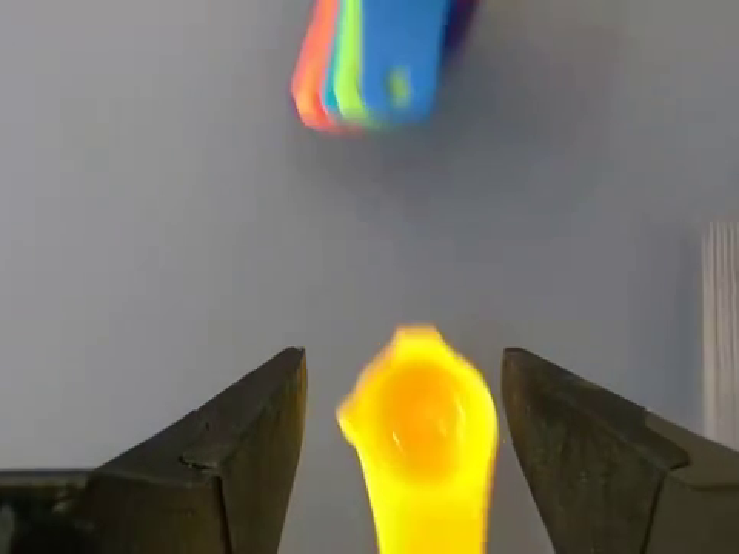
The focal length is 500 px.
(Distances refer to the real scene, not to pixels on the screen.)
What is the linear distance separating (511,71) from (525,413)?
233 millimetres

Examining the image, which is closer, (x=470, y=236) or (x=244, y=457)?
(x=244, y=457)

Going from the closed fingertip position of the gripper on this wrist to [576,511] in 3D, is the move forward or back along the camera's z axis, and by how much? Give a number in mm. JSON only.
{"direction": "back", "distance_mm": 32}

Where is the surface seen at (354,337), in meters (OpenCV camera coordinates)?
(-0.007, 0.028, 0.229)

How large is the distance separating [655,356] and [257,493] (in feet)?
0.697

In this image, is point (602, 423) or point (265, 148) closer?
point (602, 423)

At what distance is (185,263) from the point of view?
240 mm

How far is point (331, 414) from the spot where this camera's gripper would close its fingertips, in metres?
0.119

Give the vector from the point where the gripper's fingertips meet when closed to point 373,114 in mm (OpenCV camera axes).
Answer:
(-6, -87, 95)

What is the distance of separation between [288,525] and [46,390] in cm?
12.5

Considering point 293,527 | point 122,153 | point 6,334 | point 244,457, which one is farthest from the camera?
point 122,153

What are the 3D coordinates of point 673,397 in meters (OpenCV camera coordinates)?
(0.134, 0.053, 0.221)

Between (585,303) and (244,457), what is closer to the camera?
(244,457)

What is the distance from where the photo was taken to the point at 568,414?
78mm

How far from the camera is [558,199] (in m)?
0.251

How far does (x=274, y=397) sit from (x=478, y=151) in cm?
21.1

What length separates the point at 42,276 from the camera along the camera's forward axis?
0.780 feet

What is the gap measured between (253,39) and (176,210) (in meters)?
0.111

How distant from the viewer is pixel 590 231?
24.6 centimetres

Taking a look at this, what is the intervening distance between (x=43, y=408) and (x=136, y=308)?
0.059 meters

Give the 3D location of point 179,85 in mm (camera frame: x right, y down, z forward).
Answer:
(-105, -105, 272)

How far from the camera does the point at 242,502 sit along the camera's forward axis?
0.067 m

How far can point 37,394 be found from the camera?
22.0 cm

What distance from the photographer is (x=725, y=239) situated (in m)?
0.244

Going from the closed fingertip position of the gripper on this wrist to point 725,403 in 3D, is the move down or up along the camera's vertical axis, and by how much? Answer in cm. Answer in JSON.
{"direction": "down", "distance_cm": 3.6}

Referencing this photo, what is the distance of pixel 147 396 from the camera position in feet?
0.724

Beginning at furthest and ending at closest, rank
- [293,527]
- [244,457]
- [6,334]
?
[6,334], [293,527], [244,457]
